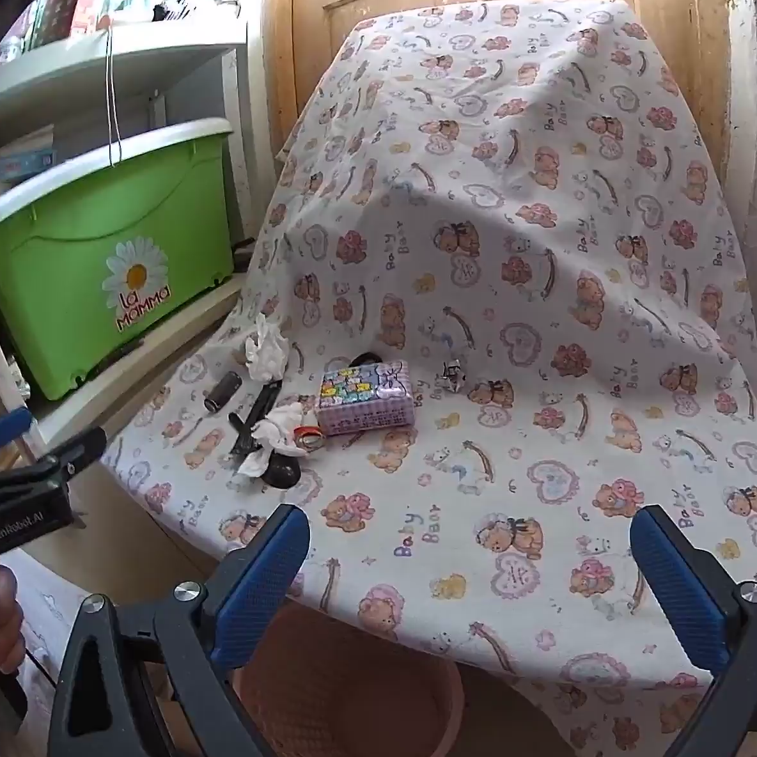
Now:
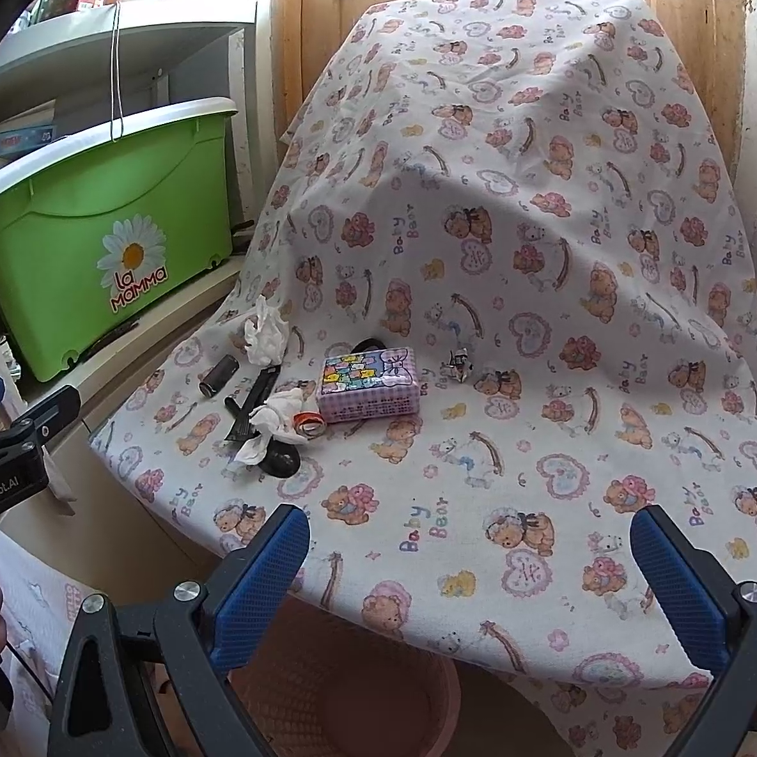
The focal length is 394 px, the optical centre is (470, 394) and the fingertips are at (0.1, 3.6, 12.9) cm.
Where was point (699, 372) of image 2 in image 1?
[690, 374]
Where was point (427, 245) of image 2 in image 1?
[418, 260]
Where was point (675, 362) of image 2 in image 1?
[666, 366]
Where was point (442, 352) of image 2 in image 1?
[436, 364]
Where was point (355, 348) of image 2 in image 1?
[353, 362]
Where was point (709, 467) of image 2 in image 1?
[700, 468]
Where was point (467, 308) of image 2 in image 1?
[459, 320]
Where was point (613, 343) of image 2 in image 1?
[603, 349]
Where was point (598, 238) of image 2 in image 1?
[584, 246]
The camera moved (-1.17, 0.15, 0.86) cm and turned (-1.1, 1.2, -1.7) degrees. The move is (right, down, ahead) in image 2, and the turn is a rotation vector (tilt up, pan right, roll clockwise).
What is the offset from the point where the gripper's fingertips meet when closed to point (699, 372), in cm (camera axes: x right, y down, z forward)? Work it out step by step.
Same point in image 1: (690, 374)
Lens distortion: too large to triangulate
Depth ≈ 29.1 cm
Right of the camera ≈ 19.2 cm
Down from the camera ≈ -1.9 cm
From the fingertips = (right, down, depth) − fingertips = (19.2, -1.9, 29.1) − (0.1, 3.6, 12.9) = (19.1, -5.5, 16.2) cm
Between the fingers? no
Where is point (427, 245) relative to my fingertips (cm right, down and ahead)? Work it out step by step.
Same point in image 1: (418, 260)
Lens distortion: small
With the camera's turn undone = (418, 260) rotated by (1.1, -1.2, 1.7) degrees = (413, 249)
Disparity in x = 413 − 427 = -14 px
Pixels from centre = 413 − 470 = -57 px
Depth = (focal length × move right − pixels from centre × move ahead) ÷ disparity = (394 × (-1.17) − (-57) × 0.86) ÷ (-14) = (-460.98 − (-49.02)) ÷ (-14) = -411.96 ÷ (-14) = 29.4 cm
Right of the camera ≈ -3.4 cm
Down from the camera ≈ -11.8 cm
From the fingertips = (right, down, depth) − fingertips = (-3.4, -11.8, 29.4) − (0.1, 3.6, 12.9) = (-3.5, -15.4, 16.5) cm
Between the fingers? no
